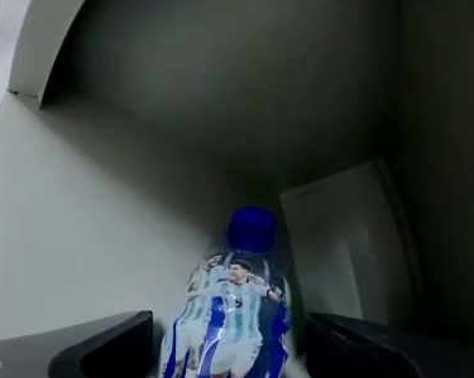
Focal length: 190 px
Tell me the distance from the viewpoint to point (x=88, y=102). (Unit: millimetres) Tell me briefly.
In this image, the depth of point (x=88, y=102) is roughly 115 millimetres.
Depth of point (x=230, y=58) from the viewer? (Unit: millimetres) Tell me briefly.
The distance from the camera to point (x=230, y=58) is 124 millimetres.
Quick one: point (x=321, y=134) or point (x=344, y=200), which is farther out from the camera? Tell me briefly.
Of point (x=344, y=200) and point (x=321, y=134), the one sitting further away is point (x=344, y=200).
